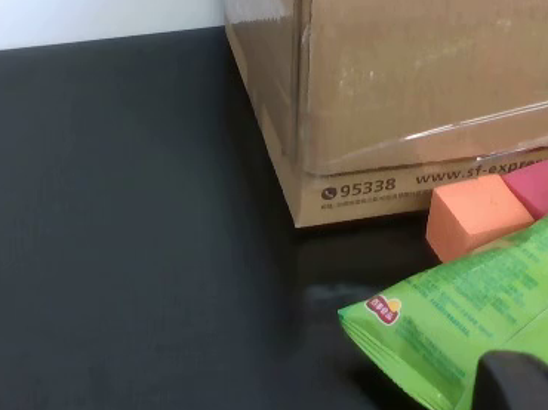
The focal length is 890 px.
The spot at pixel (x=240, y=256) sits 46 centimeters from the camera.
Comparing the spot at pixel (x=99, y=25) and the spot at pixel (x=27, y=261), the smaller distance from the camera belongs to the spot at pixel (x=27, y=261).
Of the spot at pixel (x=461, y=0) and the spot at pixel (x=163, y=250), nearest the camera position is the spot at pixel (x=461, y=0).
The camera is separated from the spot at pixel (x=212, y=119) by 55 centimeters.
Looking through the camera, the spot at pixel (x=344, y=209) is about 47 centimeters away.
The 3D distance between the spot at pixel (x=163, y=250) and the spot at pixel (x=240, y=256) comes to 4 centimeters.
